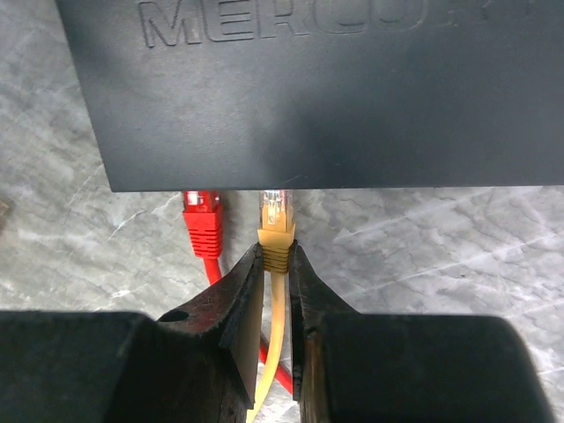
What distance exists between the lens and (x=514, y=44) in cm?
8.7

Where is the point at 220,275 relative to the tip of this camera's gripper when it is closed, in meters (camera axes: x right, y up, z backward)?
(-0.025, -0.010, -0.004)

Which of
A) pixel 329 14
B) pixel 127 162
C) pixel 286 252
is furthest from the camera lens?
pixel 286 252

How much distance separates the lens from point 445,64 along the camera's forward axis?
0.297 ft

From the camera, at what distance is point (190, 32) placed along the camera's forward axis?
94mm

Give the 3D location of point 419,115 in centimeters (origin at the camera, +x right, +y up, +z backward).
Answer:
(3.7, 2.6, -9.7)

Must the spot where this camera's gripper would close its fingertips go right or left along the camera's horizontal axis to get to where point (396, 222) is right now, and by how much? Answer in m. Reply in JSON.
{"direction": "right", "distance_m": 0.048}

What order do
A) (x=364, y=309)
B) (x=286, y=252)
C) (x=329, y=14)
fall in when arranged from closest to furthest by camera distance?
(x=329, y=14), (x=286, y=252), (x=364, y=309)

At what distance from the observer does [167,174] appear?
114 millimetres

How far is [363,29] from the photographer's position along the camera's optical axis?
8.9 cm

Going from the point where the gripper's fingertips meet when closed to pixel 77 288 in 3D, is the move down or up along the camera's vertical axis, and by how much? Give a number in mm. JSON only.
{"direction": "down", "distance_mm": 22}

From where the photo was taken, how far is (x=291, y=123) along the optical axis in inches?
4.02

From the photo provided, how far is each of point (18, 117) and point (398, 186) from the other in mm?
150

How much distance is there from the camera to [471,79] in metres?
0.091

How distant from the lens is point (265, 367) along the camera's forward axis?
0.177 meters

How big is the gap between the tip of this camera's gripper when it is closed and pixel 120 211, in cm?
7.1

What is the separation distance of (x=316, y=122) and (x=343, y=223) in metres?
0.053

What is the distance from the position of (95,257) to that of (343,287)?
11.9cm

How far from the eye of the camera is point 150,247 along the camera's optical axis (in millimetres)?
159

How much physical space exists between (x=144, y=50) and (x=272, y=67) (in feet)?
0.120

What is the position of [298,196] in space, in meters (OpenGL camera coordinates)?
(0.004, 0.005, -0.139)

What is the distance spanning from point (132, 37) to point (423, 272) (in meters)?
0.136

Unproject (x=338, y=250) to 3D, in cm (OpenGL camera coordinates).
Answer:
(2.1, -1.7, -14.8)

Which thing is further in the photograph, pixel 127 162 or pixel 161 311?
pixel 161 311

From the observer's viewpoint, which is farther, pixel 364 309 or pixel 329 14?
pixel 364 309

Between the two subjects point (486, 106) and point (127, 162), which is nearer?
point (486, 106)

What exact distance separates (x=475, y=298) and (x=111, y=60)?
0.537 ft
